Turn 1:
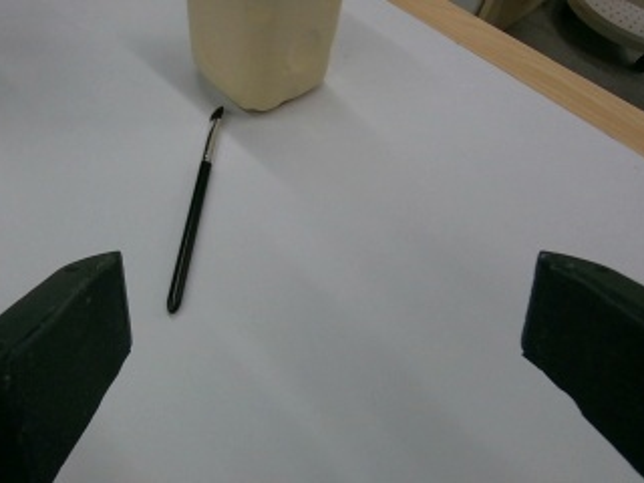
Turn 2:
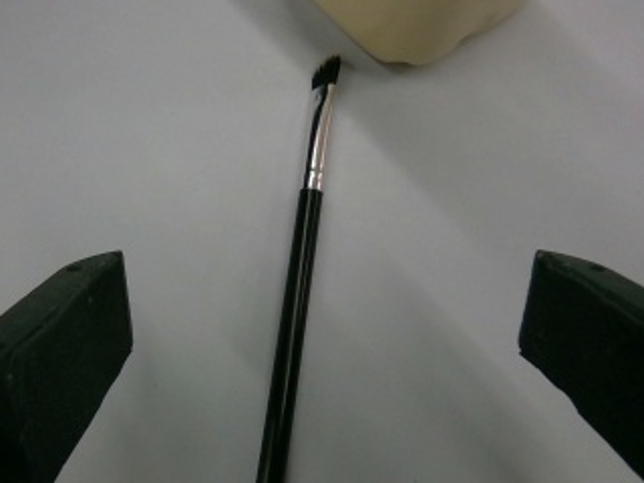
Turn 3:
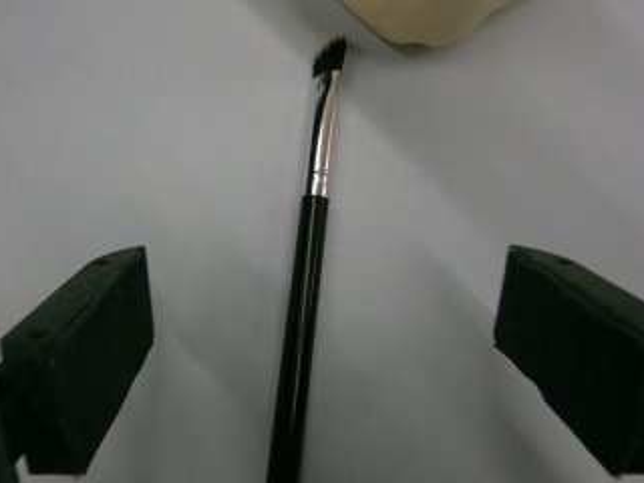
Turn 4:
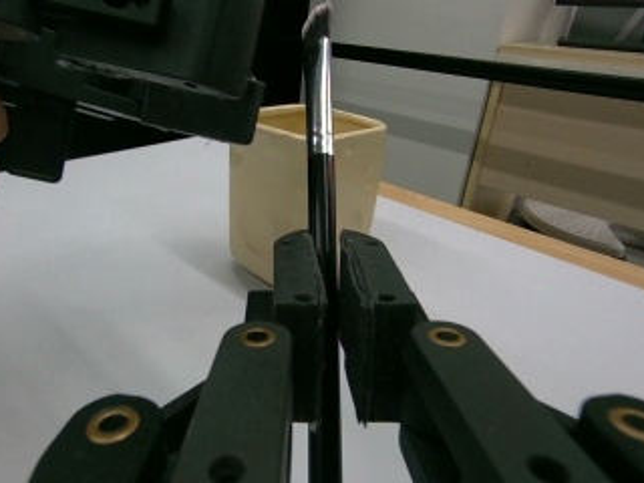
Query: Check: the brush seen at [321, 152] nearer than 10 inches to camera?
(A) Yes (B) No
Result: A
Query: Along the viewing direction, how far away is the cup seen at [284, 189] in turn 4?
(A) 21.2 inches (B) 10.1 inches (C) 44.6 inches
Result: B
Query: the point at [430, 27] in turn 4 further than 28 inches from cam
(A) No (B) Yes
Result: B
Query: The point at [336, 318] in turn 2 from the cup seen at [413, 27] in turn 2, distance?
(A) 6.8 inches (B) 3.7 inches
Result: B
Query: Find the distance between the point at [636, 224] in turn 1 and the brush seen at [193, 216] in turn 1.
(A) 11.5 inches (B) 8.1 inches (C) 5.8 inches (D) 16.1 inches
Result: A
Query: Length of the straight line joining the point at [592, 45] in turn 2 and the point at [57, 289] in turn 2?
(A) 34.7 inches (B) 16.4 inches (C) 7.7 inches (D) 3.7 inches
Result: C
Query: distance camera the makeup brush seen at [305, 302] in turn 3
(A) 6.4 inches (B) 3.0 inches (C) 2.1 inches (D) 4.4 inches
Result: D
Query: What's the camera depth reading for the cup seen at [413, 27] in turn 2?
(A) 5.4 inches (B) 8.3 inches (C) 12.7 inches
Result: A
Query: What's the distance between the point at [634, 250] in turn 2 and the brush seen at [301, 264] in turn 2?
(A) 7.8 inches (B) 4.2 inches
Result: B
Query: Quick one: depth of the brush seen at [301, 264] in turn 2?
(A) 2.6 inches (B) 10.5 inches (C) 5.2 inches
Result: C
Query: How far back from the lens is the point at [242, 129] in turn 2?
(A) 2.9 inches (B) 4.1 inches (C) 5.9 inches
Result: C
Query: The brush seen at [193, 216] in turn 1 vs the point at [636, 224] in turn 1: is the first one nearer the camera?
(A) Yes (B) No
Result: A
